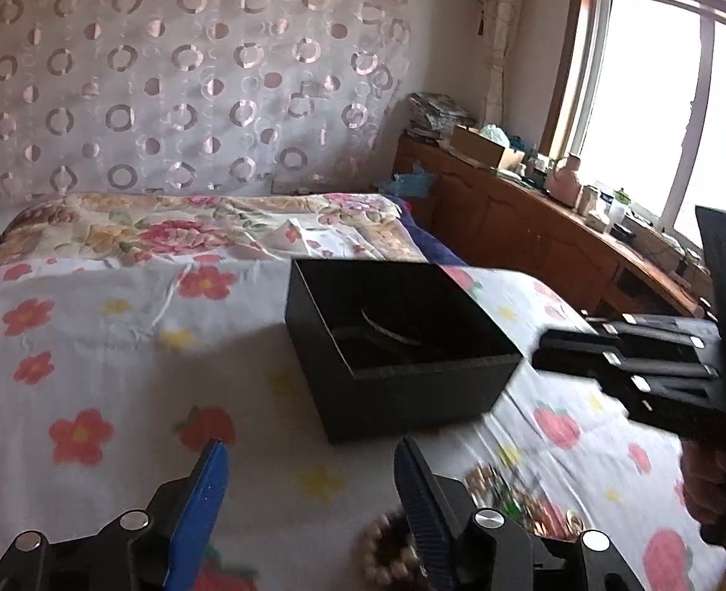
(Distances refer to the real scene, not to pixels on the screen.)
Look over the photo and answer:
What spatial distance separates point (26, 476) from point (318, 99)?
82.84 inches

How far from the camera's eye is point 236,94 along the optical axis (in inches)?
66.21

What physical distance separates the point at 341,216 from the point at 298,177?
2.989ft

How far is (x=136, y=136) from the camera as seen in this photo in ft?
5.061

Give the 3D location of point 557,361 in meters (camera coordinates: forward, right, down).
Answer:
(0.189, 0.109, 0.032)

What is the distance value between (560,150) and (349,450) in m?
2.138

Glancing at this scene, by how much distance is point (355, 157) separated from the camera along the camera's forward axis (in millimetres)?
2136

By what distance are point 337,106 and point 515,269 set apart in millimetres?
1262

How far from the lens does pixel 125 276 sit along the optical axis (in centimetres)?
30.5

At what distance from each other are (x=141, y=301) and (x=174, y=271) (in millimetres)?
56

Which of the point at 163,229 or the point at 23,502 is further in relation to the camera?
the point at 163,229

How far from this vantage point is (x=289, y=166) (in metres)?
2.028

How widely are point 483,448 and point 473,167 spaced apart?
1.753 metres

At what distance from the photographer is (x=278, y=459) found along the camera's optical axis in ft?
0.626

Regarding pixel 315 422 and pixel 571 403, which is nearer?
pixel 315 422

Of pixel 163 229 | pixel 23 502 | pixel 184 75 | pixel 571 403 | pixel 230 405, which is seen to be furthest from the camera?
pixel 184 75

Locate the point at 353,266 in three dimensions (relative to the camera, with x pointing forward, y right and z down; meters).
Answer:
(0.291, -0.007, -0.022)

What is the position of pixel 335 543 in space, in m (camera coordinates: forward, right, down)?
(0.156, -0.010, 0.120)

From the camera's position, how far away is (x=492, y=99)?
75.01 inches

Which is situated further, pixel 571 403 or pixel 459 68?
pixel 459 68

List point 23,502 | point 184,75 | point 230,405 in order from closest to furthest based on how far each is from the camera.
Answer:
point 23,502, point 230,405, point 184,75

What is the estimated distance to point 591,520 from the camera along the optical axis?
19.4 cm

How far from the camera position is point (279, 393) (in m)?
0.234
